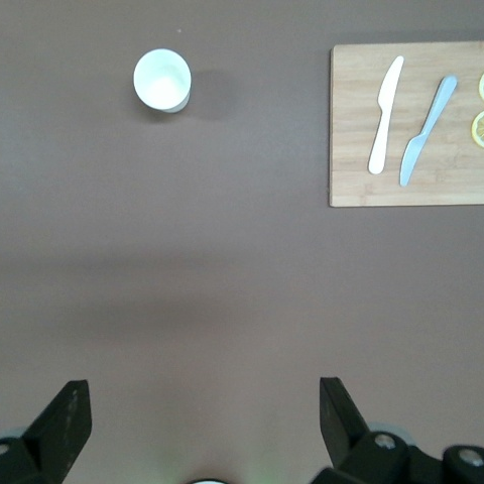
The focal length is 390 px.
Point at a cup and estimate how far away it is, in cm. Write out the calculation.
Location: (161, 73)
Edges: (158, 109), (166, 50)
Size in the image = sqrt((166 - 158)^2 + (109 - 50)^2) = 60 px
Physical size ≈ 7.8 cm
Depth = focal length * physical size / size in the image = 390 * 7.8 / 60 = 50.7 cm
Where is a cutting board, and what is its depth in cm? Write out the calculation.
Location: (457, 171)
Edges: (438, 42), (441, 204)
Size in the image = sqrt((441 - 438)^2 + (204 - 42)^2) = 162 px
Physical size ≈ 23.8 cm
Depth = focal length * physical size / size in the image = 390 * 23.8 / 162 = 57.3 cm
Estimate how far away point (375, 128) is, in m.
0.59
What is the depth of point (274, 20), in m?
0.58
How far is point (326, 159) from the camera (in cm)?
60.5
